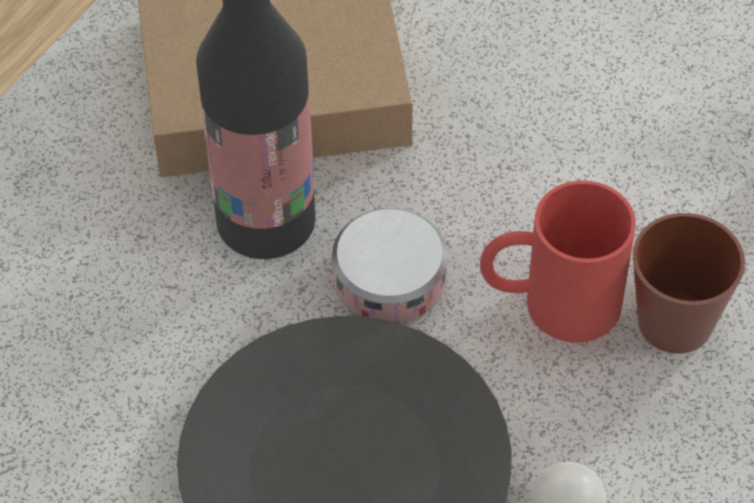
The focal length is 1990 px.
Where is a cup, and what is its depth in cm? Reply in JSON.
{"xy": [685, 273], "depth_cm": 145.8}
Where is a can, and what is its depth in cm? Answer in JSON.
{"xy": [389, 265], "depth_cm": 145.0}
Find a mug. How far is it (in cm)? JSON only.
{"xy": [563, 280], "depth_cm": 139.2}
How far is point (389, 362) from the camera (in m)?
1.43
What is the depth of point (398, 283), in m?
1.44
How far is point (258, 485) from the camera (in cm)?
138.2
